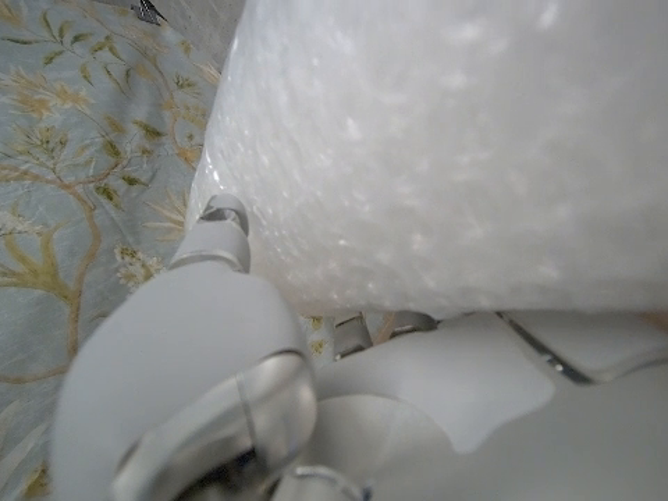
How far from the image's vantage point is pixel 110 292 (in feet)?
1.382

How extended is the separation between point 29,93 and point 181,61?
341 mm

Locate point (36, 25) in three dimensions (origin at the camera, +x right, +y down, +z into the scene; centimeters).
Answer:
(-50.0, -35.0, 58.3)

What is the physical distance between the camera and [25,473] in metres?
0.304

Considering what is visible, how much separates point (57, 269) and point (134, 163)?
0.688ft

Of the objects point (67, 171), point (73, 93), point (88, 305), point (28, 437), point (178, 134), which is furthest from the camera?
point (178, 134)

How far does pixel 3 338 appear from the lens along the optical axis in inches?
13.30

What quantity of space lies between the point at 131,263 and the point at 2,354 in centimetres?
15.4

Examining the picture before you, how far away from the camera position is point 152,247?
1.607ft

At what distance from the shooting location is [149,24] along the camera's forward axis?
0.774 m

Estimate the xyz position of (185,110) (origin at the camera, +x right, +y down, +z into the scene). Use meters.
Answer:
(-0.309, -0.270, 0.692)

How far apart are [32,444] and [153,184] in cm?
35.6

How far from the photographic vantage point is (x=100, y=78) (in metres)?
0.595

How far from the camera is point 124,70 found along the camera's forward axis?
0.641m

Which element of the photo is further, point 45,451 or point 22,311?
point 22,311

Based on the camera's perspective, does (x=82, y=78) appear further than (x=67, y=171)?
Yes

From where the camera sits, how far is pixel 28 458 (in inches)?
12.19

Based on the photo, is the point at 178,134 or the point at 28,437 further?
the point at 178,134

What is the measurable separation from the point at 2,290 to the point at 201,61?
0.654m

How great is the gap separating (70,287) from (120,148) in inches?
9.62

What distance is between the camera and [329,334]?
1.928ft

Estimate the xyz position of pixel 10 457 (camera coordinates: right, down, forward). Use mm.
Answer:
(-289, 171, 303)

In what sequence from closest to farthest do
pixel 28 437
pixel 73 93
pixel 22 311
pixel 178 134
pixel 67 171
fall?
pixel 28 437, pixel 22 311, pixel 67 171, pixel 73 93, pixel 178 134
